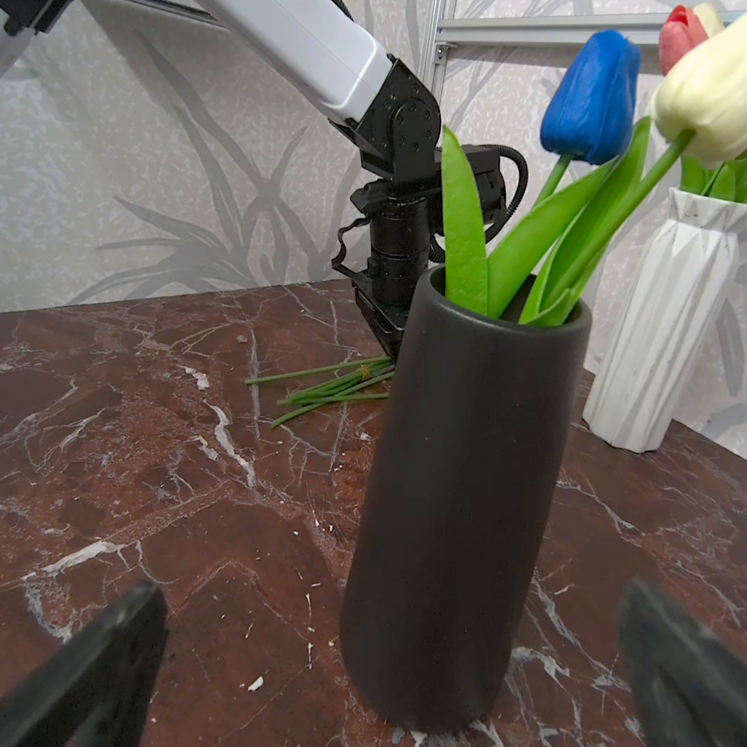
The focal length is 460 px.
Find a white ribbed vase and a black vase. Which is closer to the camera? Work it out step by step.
White ribbed vase: at (689, 260), depth ≈ 41.0 cm
Black vase: at (483, 394), depth ≈ 16.9 cm
Comparison: 16.9 < 41.0
Closer to the camera: black vase
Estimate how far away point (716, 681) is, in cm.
6.7
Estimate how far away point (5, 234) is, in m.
0.592
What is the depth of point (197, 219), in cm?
71.6
